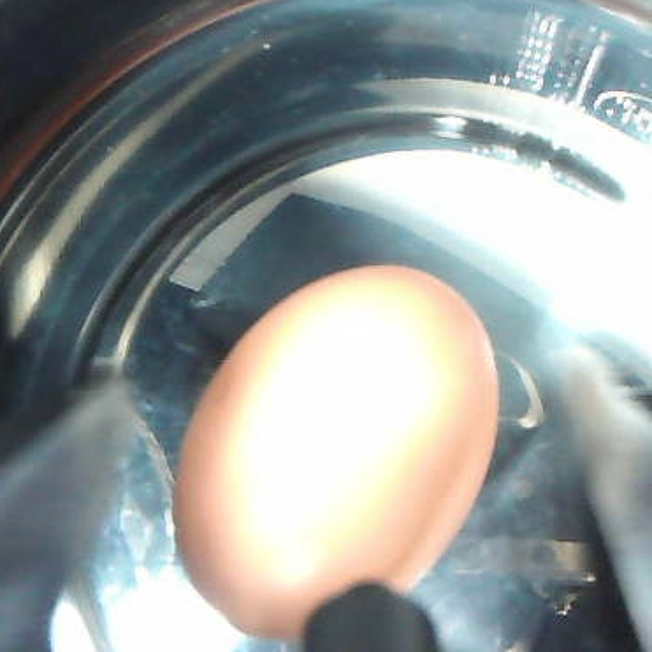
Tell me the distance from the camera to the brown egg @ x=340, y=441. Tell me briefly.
Maybe 0.101 m.
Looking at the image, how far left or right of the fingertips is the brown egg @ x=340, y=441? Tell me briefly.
Around 0.002 m to the left.
